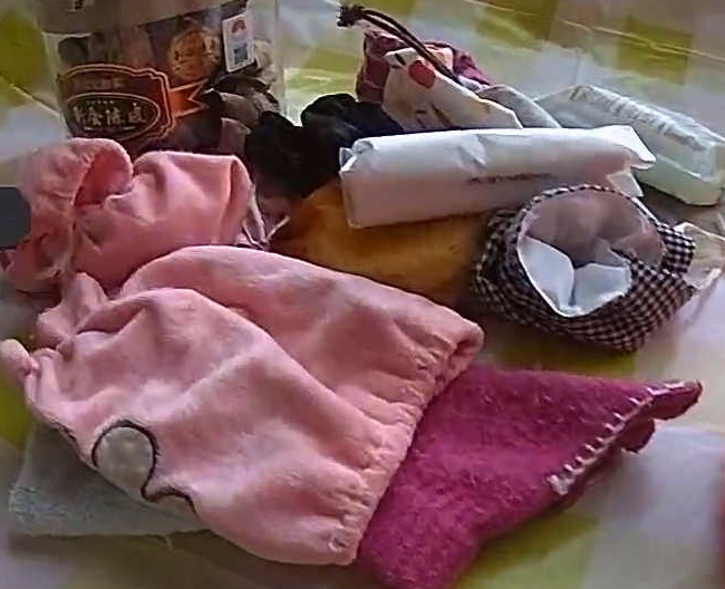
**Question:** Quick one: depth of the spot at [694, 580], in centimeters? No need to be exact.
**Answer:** Somewhere near 20 centimeters.

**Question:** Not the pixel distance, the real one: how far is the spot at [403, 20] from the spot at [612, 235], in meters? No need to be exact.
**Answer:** Roughly 0.34 meters.

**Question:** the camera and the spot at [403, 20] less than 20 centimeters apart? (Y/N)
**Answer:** N.

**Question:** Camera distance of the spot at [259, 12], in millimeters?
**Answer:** That's 345 millimeters.

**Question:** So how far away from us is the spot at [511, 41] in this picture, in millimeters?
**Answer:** 518 millimeters or so.

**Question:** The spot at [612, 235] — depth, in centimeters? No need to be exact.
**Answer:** 27 centimeters or so.

